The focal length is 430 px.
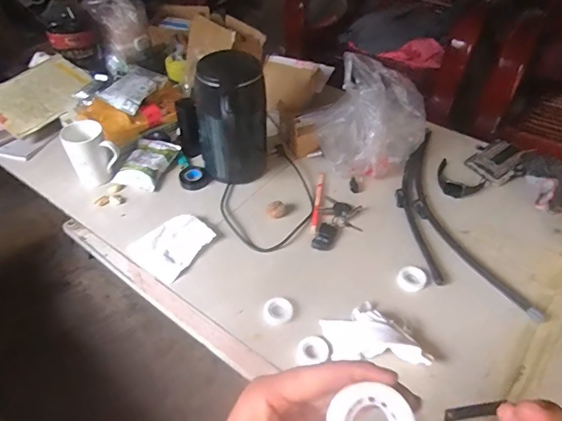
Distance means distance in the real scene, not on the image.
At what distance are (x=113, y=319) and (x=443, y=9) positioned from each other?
1.583 m

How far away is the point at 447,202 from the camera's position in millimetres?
904

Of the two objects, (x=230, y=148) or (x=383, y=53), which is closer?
(x=230, y=148)

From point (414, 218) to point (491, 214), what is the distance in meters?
0.163

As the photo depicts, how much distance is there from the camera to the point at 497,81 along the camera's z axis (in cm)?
127.9

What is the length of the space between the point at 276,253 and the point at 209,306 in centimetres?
16.2

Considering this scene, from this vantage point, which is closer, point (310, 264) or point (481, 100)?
point (310, 264)

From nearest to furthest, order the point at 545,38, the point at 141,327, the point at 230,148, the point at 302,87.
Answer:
1. the point at 230,148
2. the point at 302,87
3. the point at 141,327
4. the point at 545,38

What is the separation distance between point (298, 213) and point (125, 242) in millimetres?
350

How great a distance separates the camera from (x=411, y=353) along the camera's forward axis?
63.7 cm

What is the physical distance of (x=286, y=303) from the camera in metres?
0.732

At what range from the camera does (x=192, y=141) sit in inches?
41.30

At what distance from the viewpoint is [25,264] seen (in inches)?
53.25

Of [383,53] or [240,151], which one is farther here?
[383,53]

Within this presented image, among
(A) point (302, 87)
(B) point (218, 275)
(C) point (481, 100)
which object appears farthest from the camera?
(C) point (481, 100)

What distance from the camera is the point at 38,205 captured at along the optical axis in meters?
1.480

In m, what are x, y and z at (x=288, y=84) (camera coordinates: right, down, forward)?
(0.020, -0.316, 1.072)

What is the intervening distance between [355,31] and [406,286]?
52.06 inches

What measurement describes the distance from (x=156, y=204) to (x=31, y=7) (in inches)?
66.49

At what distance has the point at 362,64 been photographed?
93.1 cm

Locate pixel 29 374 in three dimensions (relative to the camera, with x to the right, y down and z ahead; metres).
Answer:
(-0.681, 0.444, 1.157)

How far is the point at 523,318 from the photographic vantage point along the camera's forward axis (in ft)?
2.292

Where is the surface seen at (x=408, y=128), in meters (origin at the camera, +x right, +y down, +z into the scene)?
(0.280, -0.180, 0.940)
